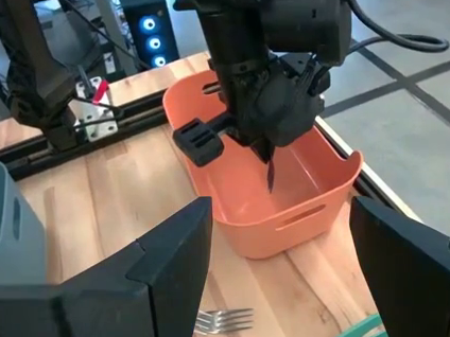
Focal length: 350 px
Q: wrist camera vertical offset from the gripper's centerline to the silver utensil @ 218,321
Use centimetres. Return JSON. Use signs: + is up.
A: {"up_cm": -25.7}
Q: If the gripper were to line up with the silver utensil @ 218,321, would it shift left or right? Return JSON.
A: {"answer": "left"}
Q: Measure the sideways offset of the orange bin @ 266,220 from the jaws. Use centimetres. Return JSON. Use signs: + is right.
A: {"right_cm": -0.1}
